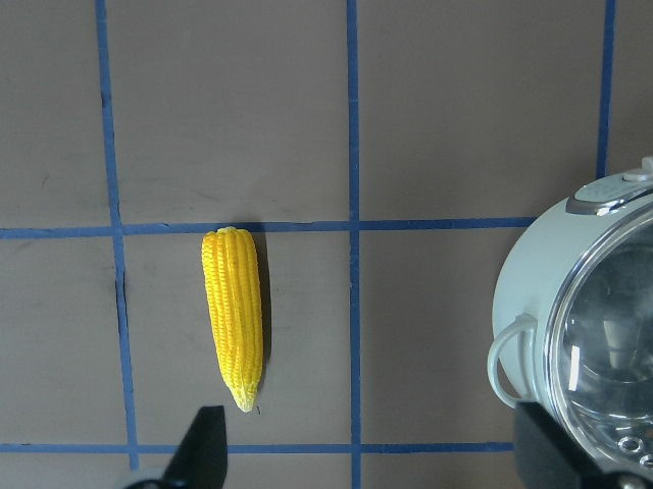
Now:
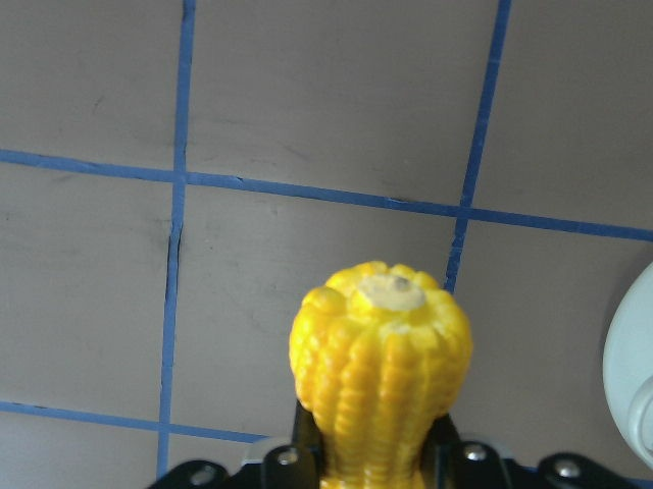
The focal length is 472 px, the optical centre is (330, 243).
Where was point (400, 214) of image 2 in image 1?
[301, 234]
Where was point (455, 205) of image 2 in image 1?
[346, 220]
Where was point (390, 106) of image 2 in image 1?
[277, 148]
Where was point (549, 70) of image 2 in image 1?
[400, 101]
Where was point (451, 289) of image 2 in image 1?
[356, 291]
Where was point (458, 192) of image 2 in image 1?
[346, 209]
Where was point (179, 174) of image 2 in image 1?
[116, 228]
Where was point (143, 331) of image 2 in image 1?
[104, 365]
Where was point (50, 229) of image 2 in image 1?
[18, 288]
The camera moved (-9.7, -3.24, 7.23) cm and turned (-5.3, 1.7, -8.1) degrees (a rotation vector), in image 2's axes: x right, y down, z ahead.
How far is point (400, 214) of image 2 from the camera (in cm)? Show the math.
In image 1: (301, 234)
Lens distortion: small
With the camera's turn undone = (301, 234) rotated by (5.3, -1.7, 8.1) degrees = (291, 185)
Parallax in x = 291 - 400 = -109 px
Pixels from centre = 291 - 330 = -39 px
Depth = (focal length × move right - pixels from centre × move ahead) / parallax = (472 × (-9.7) - (-39) × 7.23) / (-109) = (-4578.4 - (-281.97)) / (-109) = -4296.43 / (-109) = 39.4 cm
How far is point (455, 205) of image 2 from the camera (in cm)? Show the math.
In image 1: (346, 220)
Lens distortion: small
With the camera's turn undone = (346, 220) rotated by (5.3, -1.7, 8.1) degrees = (338, 178)
Parallax in x = 338 - 455 = -117 px
Pixels from centre = 338 - 330 = 8 px
Depth = (focal length × move right - pixels from centre × move ahead) / parallax = (472 × (-9.7) - 8 × 7.23) / (-117) = (-4578.4 - 57.84) / (-117) = -4636.24 / (-117) = 39.6 cm
